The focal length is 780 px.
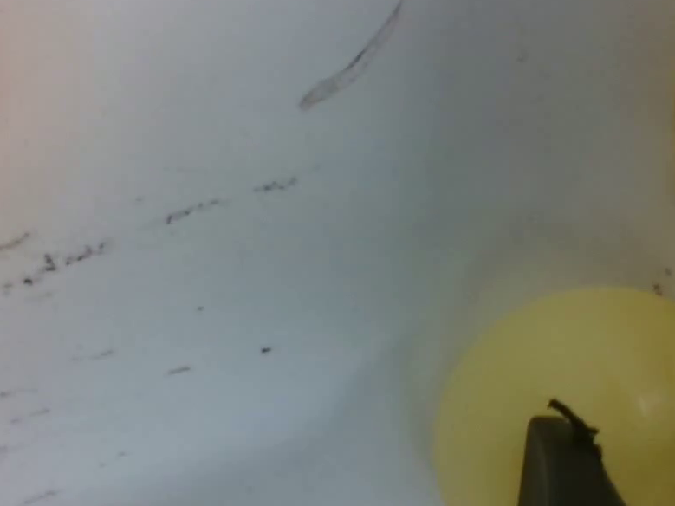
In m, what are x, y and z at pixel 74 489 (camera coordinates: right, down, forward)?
(-0.046, 0.042, 0.138)

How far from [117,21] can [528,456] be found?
0.313 feet

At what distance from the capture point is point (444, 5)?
5.46 inches

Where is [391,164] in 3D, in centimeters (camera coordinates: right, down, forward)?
(1.0, -1.6, 14.0)

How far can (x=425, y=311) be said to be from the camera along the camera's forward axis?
14.3cm

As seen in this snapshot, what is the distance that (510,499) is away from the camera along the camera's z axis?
0.116 meters

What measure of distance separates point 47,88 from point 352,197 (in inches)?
2.13

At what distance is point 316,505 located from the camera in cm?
14.3

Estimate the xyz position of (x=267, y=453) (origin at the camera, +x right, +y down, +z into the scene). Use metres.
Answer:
(-0.013, 0.037, 0.141)

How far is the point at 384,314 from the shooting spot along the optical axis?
142 millimetres

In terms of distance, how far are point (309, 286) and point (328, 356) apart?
0.044 feet

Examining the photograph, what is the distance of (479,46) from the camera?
0.140 m

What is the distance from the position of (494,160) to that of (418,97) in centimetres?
1.8

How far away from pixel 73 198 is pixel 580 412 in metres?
0.089

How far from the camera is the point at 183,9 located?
13.4cm

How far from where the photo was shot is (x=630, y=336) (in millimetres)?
117

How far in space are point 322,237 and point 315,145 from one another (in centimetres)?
1.6

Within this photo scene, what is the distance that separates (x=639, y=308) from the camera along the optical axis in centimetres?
12.2
